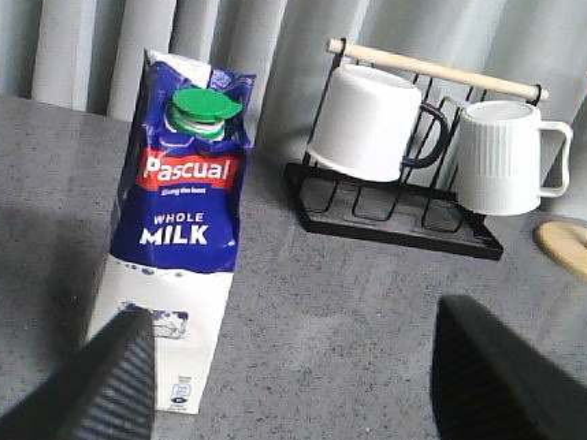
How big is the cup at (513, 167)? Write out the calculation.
Actual size ~ 11.4 cm
Edges: (511, 213), (516, 101)
Size in pixels = sqrt((516 - 511)**2 + (213 - 101)**2) = 112 px
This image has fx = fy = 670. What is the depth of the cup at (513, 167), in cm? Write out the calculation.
Depth = focal length * actual size / size in pixels = 670 * 11.4 / 112 = 68.2 cm
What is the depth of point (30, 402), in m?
0.084
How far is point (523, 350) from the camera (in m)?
0.094
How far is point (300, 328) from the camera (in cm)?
52.1
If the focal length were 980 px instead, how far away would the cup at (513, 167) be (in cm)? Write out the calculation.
Depth = focal length * actual size / size in pixels = 980 * 11.4 / 112 = 99.8 cm
